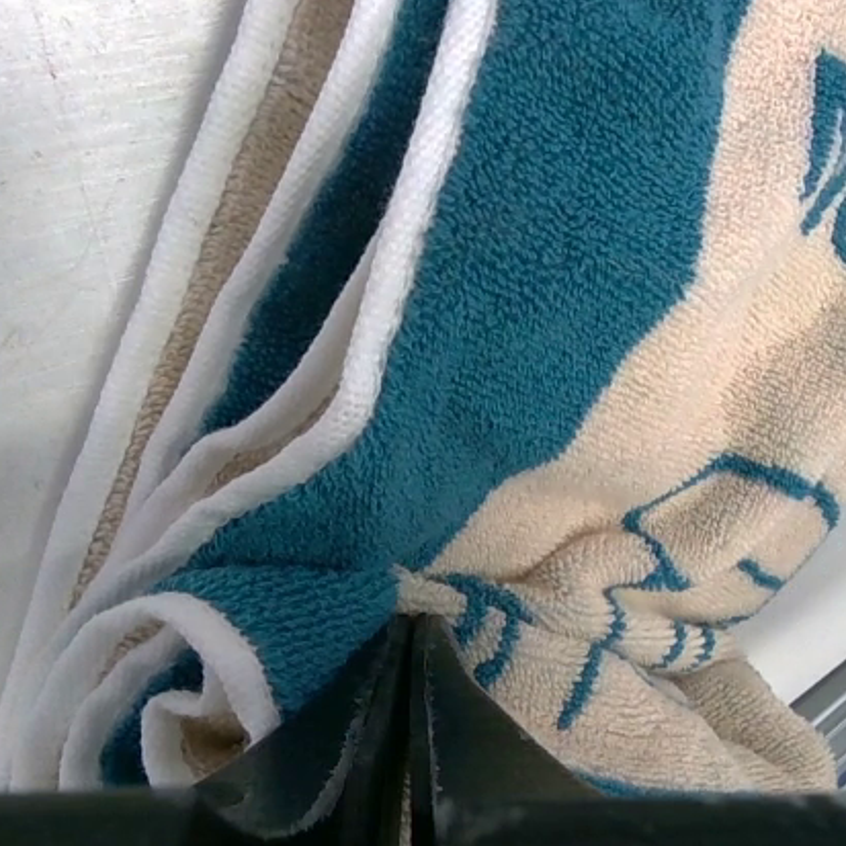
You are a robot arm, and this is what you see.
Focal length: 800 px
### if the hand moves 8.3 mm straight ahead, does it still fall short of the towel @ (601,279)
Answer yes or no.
yes

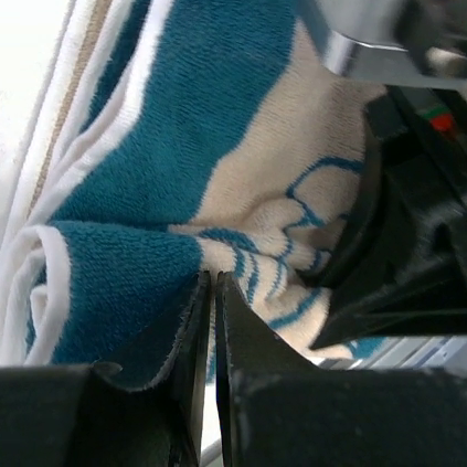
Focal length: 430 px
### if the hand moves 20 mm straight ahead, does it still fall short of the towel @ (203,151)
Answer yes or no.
yes

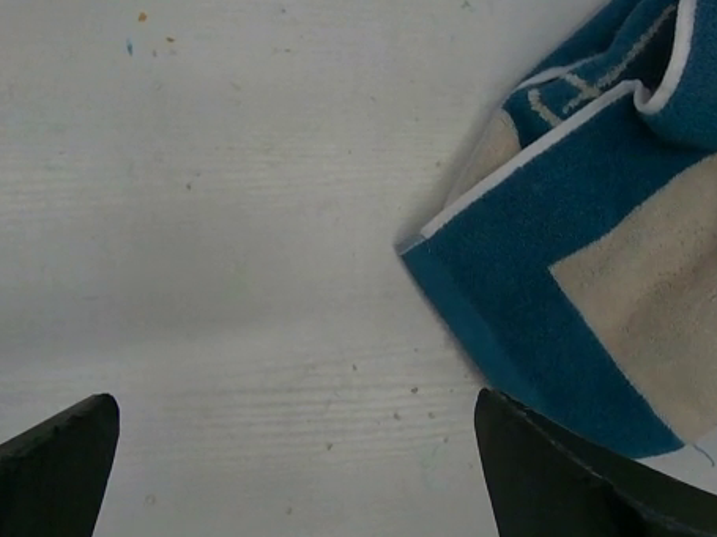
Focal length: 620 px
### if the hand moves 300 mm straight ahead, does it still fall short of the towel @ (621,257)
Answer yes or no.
no

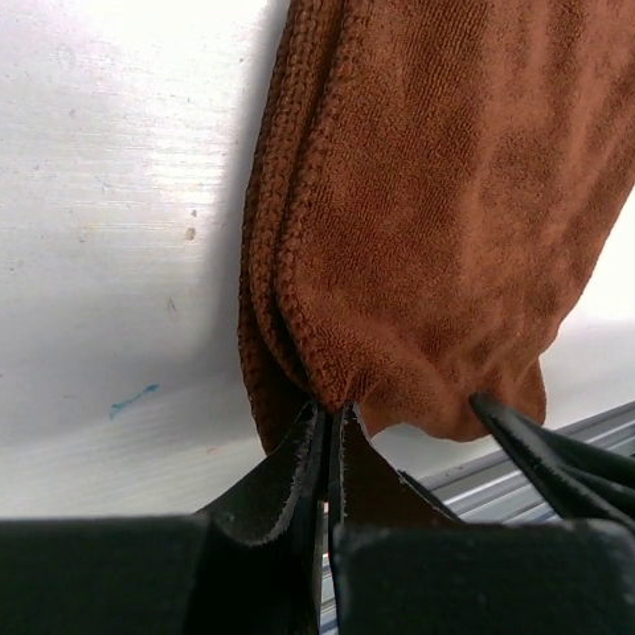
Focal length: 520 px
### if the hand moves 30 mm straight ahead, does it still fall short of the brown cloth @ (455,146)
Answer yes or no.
yes

